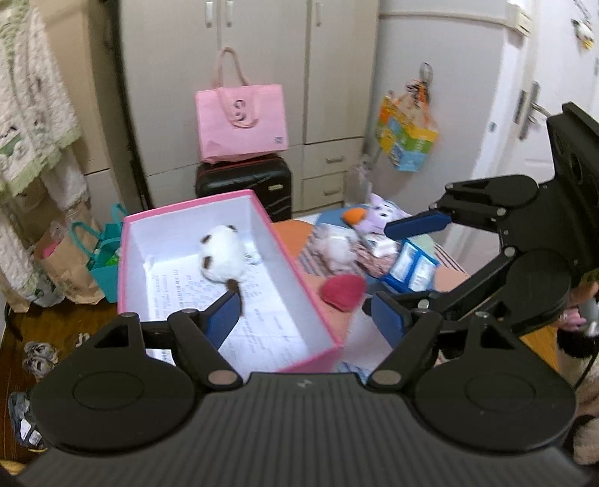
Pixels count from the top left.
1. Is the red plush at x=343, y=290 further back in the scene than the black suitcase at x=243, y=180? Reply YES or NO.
NO
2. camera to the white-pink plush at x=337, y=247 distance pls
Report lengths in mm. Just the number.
432
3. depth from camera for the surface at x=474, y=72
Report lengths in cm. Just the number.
66.3
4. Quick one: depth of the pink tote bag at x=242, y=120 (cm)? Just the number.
92.0
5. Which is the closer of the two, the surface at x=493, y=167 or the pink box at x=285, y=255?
pink box at x=285, y=255
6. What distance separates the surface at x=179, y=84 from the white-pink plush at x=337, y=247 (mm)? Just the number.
841
